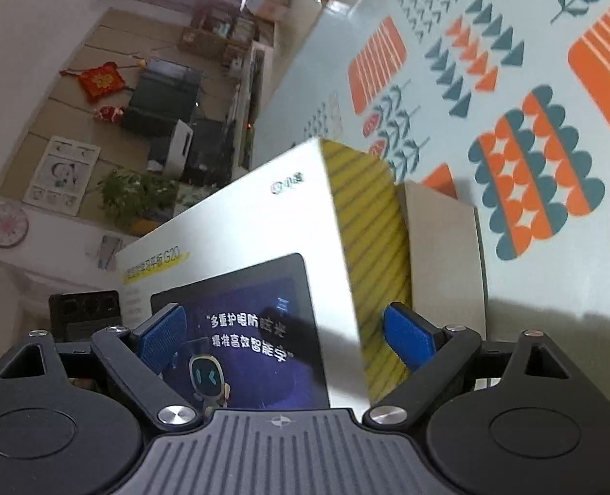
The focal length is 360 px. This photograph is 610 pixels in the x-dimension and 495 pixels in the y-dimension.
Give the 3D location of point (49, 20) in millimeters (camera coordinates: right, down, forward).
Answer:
(-2299, -2035, 2179)

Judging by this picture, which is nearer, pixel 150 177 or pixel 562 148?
pixel 562 148

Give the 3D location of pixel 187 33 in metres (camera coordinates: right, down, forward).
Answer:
(-1.220, -2.245, 3.179)

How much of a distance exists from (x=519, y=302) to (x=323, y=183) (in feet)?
0.48

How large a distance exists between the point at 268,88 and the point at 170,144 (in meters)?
1.11

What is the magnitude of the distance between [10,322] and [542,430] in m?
3.55

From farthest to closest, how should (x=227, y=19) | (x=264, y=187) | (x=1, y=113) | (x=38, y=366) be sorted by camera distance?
1. (x=227, y=19)
2. (x=1, y=113)
3. (x=264, y=187)
4. (x=38, y=366)

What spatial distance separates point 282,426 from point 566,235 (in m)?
0.19

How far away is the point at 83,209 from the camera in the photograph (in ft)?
7.27

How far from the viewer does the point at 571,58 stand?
0.16m

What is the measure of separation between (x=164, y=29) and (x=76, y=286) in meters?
2.89

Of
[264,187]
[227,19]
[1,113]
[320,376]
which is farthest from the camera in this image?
[227,19]

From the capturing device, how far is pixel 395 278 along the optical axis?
0.518 ft

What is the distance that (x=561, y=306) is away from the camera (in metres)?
0.16

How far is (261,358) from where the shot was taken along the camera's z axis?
160 mm

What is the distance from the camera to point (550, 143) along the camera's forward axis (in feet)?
0.60

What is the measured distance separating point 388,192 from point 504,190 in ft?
0.34

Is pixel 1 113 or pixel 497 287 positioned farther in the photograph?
pixel 1 113

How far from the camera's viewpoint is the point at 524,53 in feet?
0.66

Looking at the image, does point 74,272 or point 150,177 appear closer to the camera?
point 74,272

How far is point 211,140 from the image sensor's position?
2785 millimetres

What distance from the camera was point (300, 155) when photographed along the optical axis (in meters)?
0.15

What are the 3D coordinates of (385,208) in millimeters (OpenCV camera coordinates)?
(38, -18, 165)
